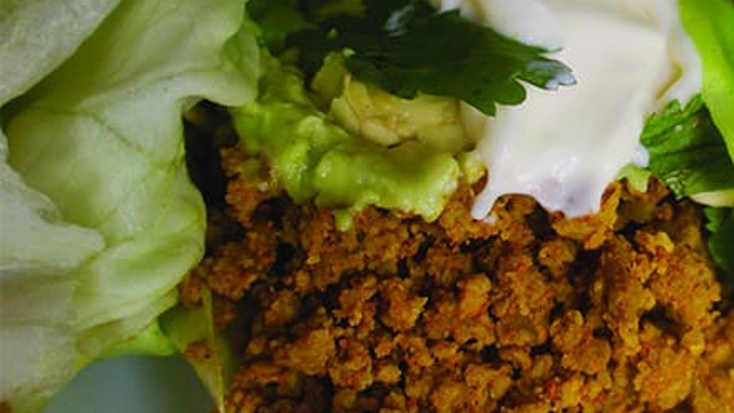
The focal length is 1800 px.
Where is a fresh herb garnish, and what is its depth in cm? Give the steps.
Location: (428, 54)
Opposite edges: (295, 34), (572, 81)
Size in pixels = √((572 - 295)² + (81 - 34)²) = 281 px
Actual size ≈ 3.7 cm
Distance from the camera = focal length · actual size / size in pixels = 1800 · 3.7 / 281 = 23.7 cm
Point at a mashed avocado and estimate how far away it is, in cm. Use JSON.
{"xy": [365, 117], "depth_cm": 24.3}
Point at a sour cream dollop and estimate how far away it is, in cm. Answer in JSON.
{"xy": [577, 24], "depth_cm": 24.0}
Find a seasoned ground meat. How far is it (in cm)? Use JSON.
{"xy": [470, 412], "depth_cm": 23.8}
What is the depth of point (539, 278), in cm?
24.1
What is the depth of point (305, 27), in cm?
25.3
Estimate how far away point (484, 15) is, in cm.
24.1
